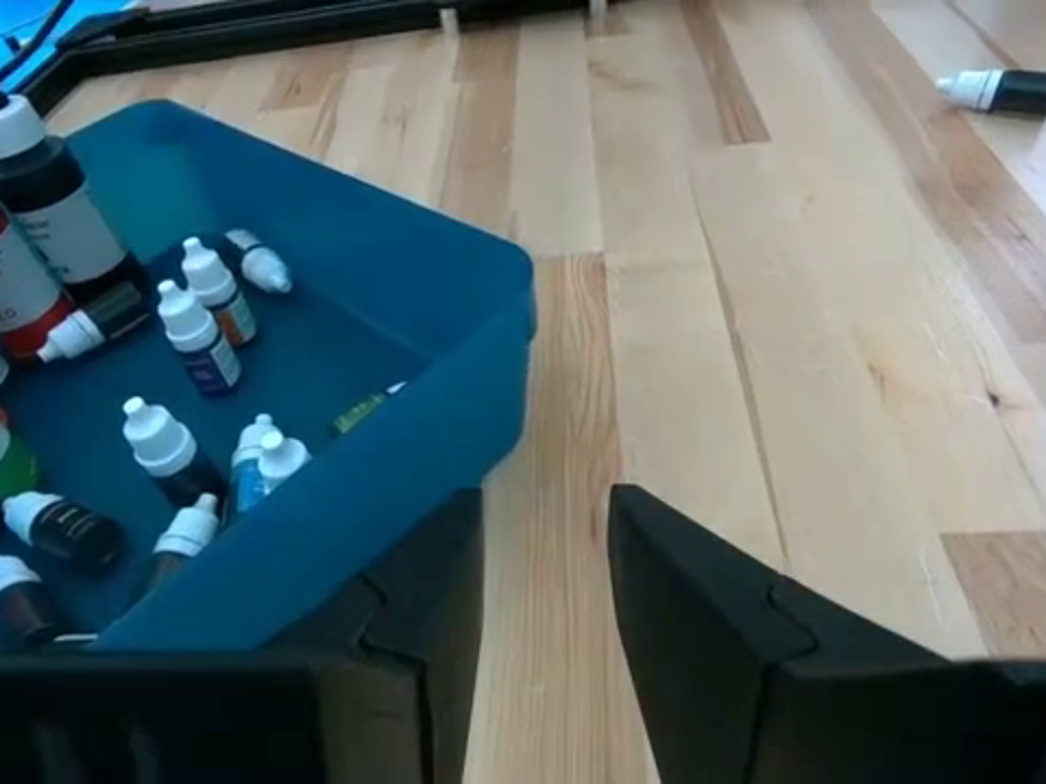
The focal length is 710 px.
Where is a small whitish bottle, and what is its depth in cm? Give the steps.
Pixel: (212, 284)
Opposite edges: (183, 244), (249, 336)
Size in pixels = sqrt((249 - 183)**2 + (336 - 244)**2) = 113 px
True size ~ 4.5 cm
Depth = focal length * true size / size in pixels = 710 * 4.5 / 113 = 28.3 cm
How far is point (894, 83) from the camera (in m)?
0.372
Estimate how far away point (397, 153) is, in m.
0.402
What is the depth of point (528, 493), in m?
0.234
